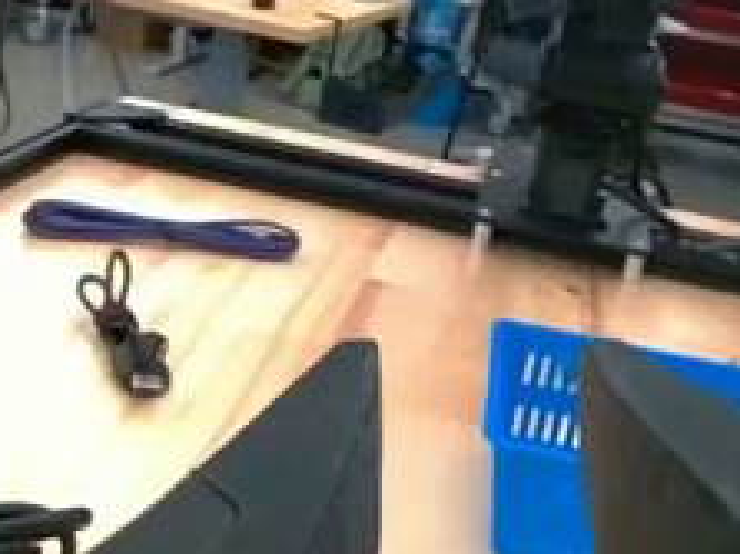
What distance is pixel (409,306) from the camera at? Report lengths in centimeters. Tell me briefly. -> Pixel (409,306) appears at a camera distance of 63.4 cm.
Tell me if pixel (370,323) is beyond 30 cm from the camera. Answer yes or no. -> yes
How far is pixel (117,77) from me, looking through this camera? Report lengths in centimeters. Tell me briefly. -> Relative to the camera, pixel (117,77) sits at a depth of 279.2 cm.
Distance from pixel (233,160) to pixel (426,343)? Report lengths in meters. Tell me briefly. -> The distance of pixel (426,343) from pixel (233,160) is about 0.268 m.
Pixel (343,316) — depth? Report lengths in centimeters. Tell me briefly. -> In this image, the depth of pixel (343,316) is roughly 60.9 cm.
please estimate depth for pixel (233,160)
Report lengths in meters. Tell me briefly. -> The z-distance from the camera to pixel (233,160) is 0.793 m.
